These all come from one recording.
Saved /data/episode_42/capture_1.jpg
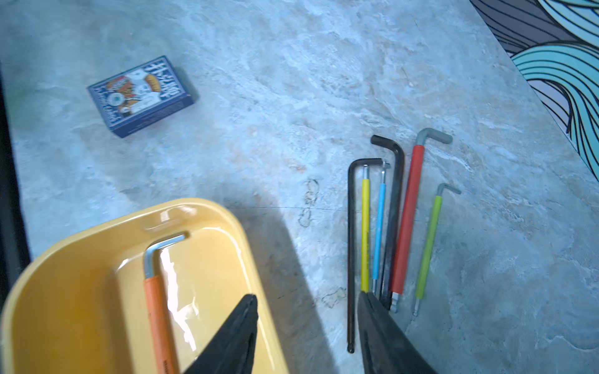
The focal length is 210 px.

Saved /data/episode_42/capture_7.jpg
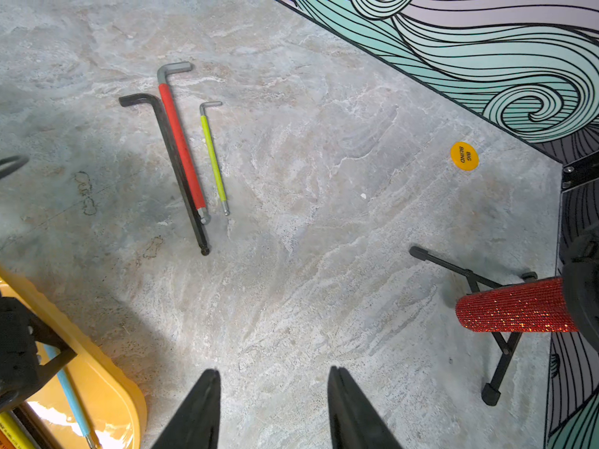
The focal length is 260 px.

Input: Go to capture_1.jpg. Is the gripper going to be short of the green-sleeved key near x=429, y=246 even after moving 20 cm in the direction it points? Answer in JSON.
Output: {"estimate": false}
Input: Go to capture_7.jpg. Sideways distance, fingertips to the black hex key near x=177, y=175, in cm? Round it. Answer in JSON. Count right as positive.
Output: {"right_cm": -12}
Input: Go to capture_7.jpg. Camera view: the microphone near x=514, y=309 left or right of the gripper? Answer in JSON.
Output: {"estimate": "right"}
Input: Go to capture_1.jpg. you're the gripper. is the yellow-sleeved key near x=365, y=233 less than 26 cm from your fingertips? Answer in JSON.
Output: {"estimate": true}
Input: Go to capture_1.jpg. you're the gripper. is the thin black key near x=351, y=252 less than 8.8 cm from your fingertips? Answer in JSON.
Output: {"estimate": false}
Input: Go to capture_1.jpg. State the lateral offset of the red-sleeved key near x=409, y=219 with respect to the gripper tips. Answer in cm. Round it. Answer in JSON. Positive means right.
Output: {"right_cm": 13}
